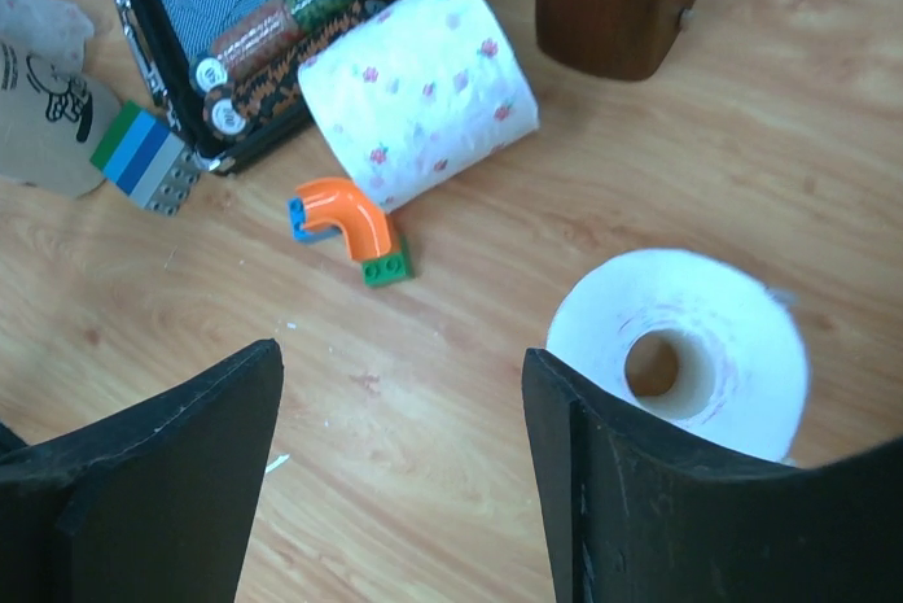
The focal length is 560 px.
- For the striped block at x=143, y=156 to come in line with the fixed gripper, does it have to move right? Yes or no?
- Yes.
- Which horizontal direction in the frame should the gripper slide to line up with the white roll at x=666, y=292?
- Right.
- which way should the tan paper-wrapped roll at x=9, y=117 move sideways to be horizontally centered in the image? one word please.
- Right.
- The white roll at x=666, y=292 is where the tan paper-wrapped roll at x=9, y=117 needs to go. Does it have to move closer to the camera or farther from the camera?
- Closer.
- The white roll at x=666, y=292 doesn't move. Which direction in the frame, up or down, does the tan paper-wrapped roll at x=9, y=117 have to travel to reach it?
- Down.
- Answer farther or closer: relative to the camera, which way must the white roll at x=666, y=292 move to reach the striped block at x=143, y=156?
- Farther.
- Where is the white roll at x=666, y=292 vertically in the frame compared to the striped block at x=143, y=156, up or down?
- Down.
